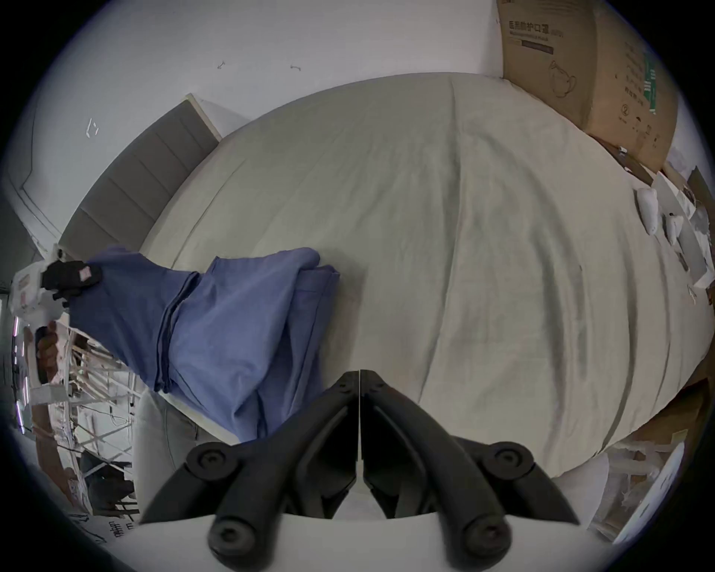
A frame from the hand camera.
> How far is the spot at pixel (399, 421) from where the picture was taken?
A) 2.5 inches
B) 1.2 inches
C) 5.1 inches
A) 2.5 inches
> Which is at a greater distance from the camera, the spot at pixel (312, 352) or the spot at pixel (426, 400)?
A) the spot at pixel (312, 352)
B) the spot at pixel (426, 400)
A) the spot at pixel (312, 352)
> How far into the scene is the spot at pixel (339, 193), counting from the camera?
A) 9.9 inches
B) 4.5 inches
A) 9.9 inches
